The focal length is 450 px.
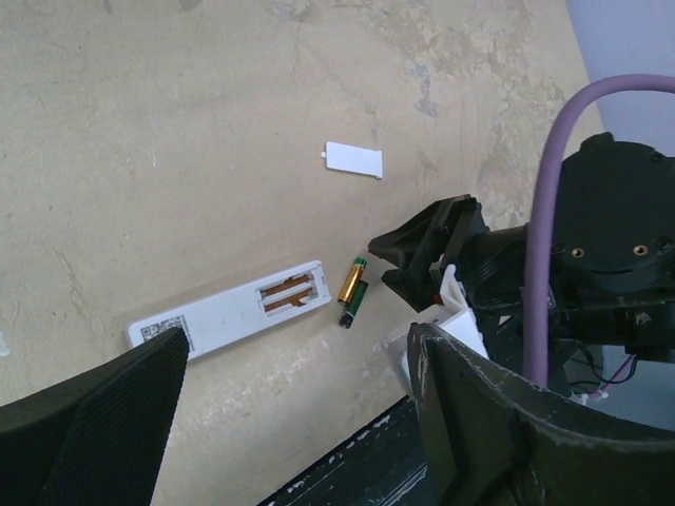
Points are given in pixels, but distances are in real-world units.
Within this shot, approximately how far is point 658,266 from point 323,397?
25.3 cm

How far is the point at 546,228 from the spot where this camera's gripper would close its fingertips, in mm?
118

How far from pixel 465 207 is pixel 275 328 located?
0.551ft

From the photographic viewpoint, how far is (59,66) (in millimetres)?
288

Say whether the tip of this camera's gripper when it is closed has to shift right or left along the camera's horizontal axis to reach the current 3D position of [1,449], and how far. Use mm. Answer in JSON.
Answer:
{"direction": "left", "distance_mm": 34}

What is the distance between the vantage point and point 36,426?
6.9cm

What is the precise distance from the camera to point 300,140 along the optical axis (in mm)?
383

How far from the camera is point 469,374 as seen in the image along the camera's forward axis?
0.323ft

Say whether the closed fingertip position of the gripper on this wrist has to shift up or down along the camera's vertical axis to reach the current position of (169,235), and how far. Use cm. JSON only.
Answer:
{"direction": "up", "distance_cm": 3.8}

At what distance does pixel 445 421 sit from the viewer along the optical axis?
112mm

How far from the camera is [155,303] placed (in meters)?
0.304

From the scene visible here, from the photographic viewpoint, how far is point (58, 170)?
0.281 m

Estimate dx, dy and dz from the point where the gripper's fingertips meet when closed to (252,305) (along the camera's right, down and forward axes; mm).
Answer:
(-49, 12, 173)

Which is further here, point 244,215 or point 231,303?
point 244,215

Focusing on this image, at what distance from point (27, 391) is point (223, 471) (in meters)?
0.137

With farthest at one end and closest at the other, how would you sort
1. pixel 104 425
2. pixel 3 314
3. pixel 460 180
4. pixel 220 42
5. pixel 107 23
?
pixel 460 180, pixel 220 42, pixel 107 23, pixel 3 314, pixel 104 425

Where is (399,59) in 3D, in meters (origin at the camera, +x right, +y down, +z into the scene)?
(0.062, -0.195, 0.459)

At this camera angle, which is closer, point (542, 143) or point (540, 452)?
point (540, 452)

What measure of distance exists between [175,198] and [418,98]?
0.274m

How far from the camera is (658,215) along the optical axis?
0.587 ft

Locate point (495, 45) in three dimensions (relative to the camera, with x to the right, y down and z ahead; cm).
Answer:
(19.1, -25.1, 55.1)

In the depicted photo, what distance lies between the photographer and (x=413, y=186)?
44.9 centimetres

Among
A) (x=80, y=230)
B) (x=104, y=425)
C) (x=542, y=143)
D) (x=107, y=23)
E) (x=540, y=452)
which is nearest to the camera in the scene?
(x=540, y=452)

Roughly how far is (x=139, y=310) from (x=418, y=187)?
282mm

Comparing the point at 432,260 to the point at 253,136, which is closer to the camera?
the point at 432,260

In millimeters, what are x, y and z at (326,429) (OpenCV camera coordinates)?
(-9, 144, 366)

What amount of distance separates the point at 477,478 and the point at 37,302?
0.274 m
